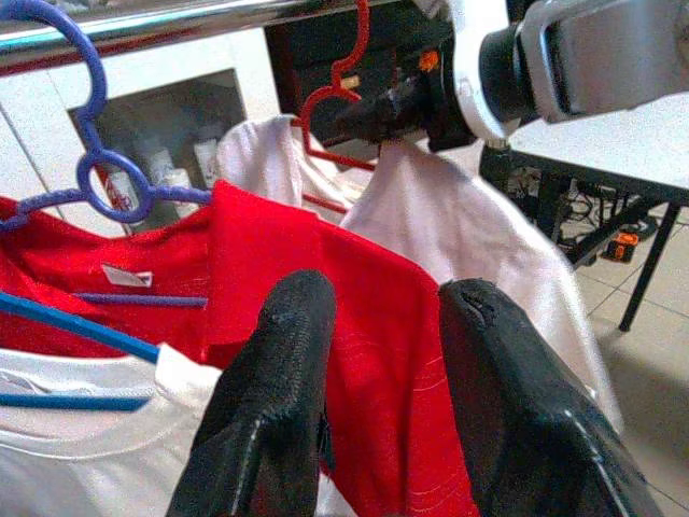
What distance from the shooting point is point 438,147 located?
0.280 meters

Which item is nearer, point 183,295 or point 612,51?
point 612,51

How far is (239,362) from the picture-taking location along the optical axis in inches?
2.72

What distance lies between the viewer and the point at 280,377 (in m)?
0.065

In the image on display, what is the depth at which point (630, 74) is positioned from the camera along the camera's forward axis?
0.190m

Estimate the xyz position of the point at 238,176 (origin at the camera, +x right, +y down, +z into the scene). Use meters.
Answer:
(-0.099, -0.074, 0.399)

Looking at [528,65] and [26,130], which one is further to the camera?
[26,130]

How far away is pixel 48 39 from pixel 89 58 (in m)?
0.016

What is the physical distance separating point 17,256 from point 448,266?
0.971ft

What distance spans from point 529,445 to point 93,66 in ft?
0.776

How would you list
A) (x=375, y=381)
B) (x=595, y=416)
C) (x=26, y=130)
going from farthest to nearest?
(x=26, y=130) → (x=375, y=381) → (x=595, y=416)

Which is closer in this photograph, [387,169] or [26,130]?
[387,169]

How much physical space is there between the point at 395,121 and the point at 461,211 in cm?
7.8

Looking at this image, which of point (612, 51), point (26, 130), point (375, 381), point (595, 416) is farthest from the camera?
point (26, 130)

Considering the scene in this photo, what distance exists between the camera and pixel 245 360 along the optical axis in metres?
0.069

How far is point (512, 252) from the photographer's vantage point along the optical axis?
0.292 metres

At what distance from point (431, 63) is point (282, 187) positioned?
7.12 inches

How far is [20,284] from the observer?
290 mm

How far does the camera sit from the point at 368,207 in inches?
13.63

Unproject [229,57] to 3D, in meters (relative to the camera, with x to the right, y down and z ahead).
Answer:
(-0.189, -0.320, 0.702)

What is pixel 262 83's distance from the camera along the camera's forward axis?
75.0 centimetres

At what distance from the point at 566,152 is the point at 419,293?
0.373 meters

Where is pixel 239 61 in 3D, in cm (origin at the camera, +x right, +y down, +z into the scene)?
(-17.7, -31.9, 71.4)
